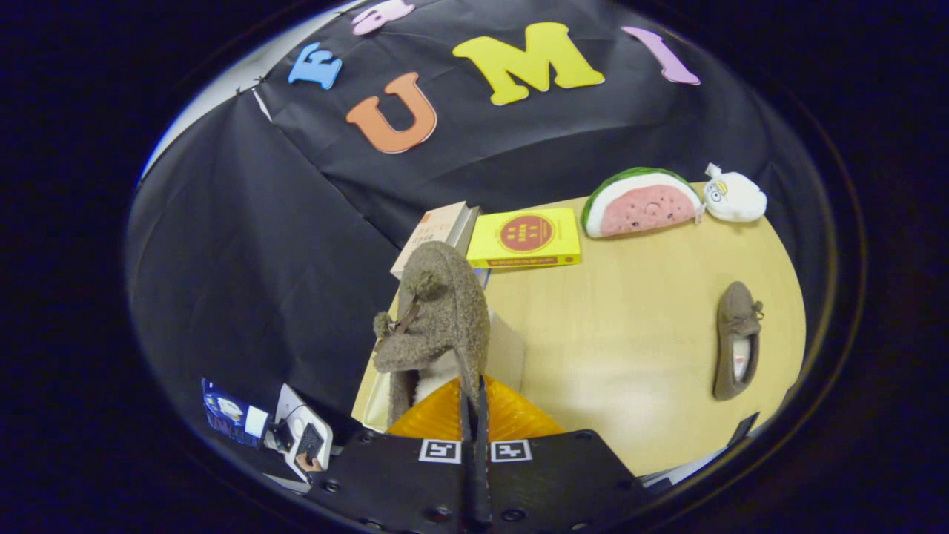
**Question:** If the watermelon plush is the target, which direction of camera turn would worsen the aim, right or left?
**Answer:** Left

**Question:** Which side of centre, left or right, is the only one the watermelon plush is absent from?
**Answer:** Left

